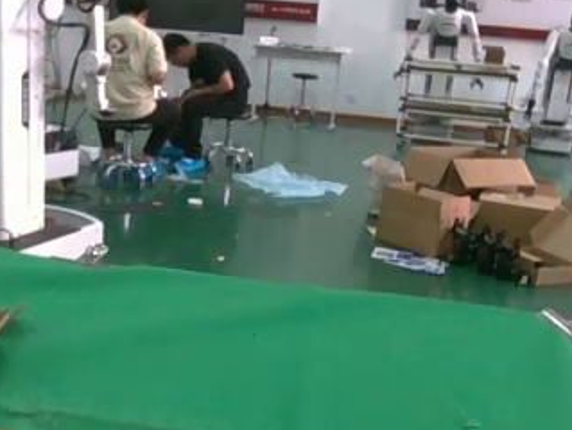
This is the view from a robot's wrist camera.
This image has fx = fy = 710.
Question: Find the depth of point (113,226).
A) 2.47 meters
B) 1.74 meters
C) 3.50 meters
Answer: C)

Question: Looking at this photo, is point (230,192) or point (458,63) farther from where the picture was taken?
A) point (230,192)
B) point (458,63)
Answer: B)

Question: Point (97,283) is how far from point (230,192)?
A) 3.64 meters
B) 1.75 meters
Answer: A)

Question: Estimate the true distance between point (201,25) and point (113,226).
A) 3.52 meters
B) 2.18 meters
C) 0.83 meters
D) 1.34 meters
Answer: A)

